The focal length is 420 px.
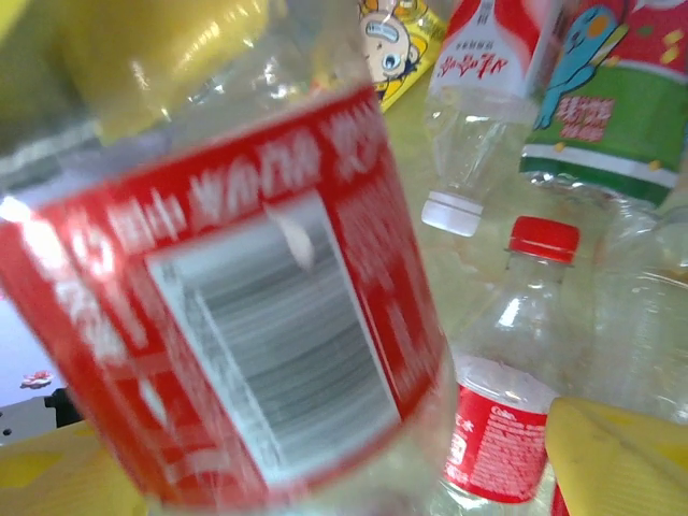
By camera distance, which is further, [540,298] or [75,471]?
[540,298]

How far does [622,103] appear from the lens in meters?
0.159

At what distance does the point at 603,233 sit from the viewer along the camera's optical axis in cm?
21.2

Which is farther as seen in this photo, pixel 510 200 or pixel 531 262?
pixel 510 200

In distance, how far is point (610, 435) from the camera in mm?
71

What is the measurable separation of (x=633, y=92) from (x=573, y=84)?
23mm

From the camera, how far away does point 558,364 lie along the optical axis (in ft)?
0.720

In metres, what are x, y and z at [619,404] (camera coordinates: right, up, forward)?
(0.133, -0.071, 0.202)

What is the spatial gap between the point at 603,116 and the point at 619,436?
0.136 meters

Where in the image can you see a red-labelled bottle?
(258, 313)

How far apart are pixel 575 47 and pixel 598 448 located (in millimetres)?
166

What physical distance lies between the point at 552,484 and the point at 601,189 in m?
0.157

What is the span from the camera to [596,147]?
0.534 ft

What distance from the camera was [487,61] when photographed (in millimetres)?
198

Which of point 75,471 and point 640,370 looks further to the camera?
point 640,370

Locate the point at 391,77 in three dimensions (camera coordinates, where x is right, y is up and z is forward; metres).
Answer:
(0.028, 0.114, 0.262)

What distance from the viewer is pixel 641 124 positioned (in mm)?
157

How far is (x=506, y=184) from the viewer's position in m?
0.251
